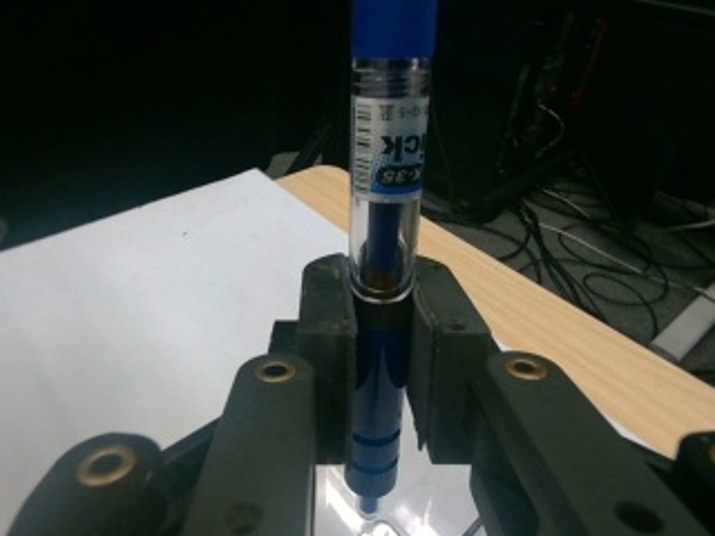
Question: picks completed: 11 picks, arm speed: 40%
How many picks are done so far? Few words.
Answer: 11 picks

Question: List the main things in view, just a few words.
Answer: Pen, gripper, white paper, wooden table, cables

Question: What's the extra depth of the point at column 159, row 432 beyond the point at column 329, row 298? No need to be exact.
Answer: The point at column 159, row 432 is farther by 16cm.

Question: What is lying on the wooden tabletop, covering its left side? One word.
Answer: Paper

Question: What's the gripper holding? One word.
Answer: Pen

Question: Range to the point at column 177, row 128? No need to be exact.
Answer: The point at column 177, row 128 sits about 55cm away.

Question: What depth would a depth sensor at the camera report for the blue pen located at column 392, row 135? No need to be exact.
Answer: 8cm from the camera.

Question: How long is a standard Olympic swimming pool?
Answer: An Olympic swimming pool is 50 metres long.

Question: Determine whether the point at column 412, row 222 is positioned farther from the camera than the point at column 573, row 184.
Answer: nope

